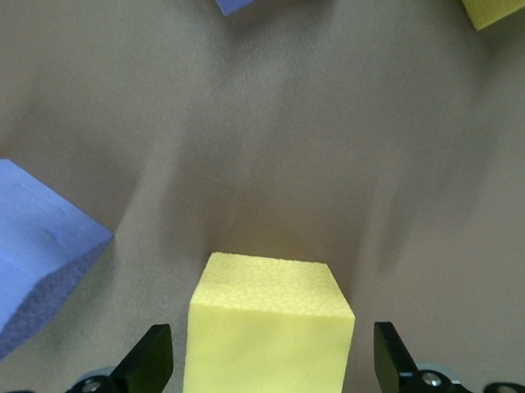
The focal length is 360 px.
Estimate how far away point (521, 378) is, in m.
0.210
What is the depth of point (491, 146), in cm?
18.5
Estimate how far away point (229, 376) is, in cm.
12.7
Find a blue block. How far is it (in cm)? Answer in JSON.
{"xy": [51, 242], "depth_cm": 13.8}
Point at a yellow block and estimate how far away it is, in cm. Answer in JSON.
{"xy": [270, 320], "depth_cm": 12.6}
